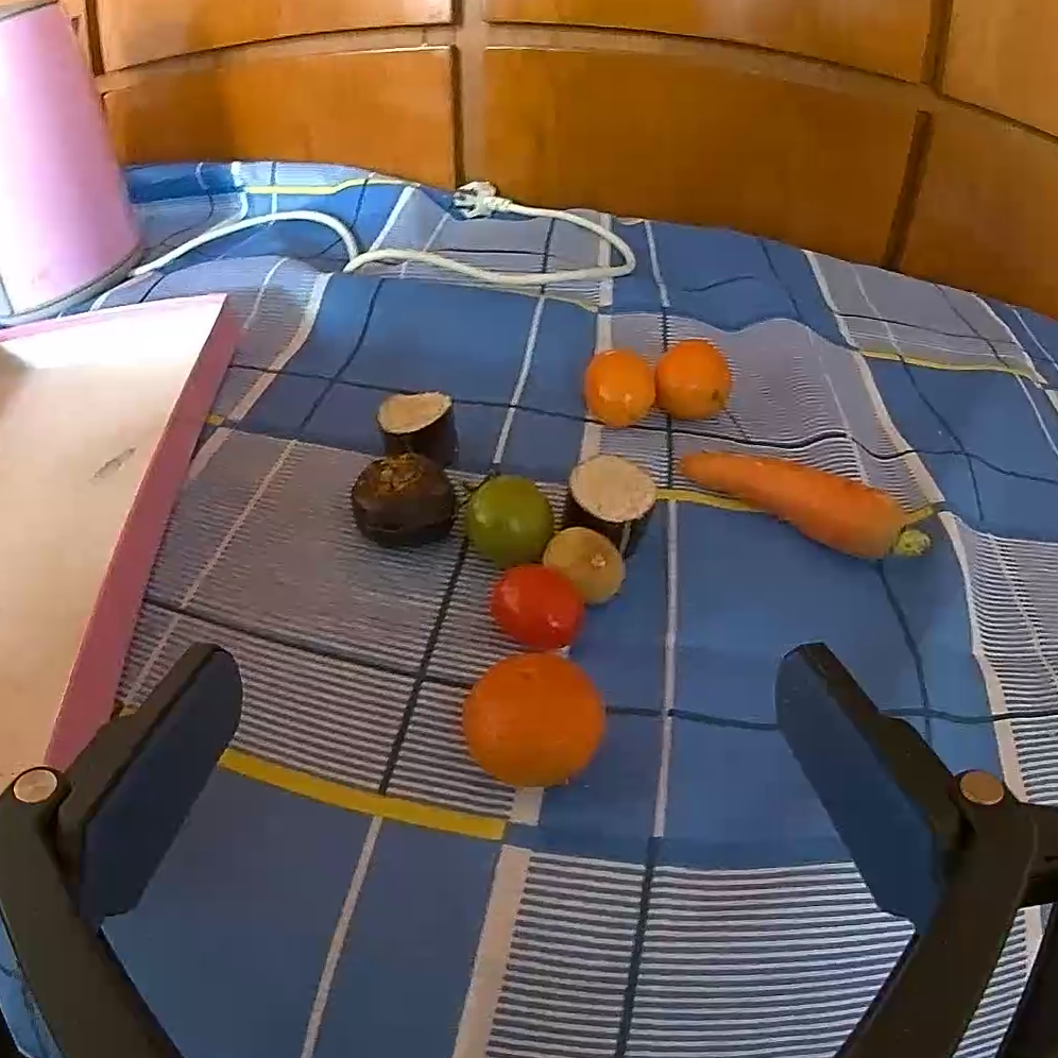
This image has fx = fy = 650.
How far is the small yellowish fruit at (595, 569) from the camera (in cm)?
22.4
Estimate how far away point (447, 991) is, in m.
0.123
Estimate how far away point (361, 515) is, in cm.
24.1
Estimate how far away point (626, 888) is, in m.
0.145
